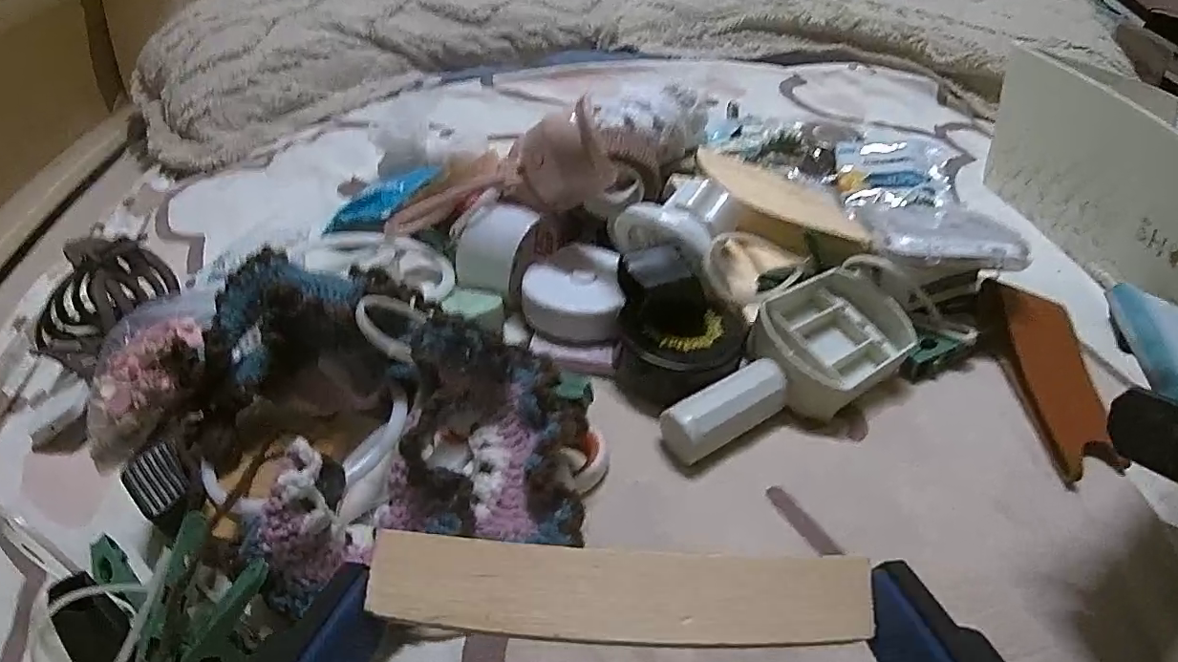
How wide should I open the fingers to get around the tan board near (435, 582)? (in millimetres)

17

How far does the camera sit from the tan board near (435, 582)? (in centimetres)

10

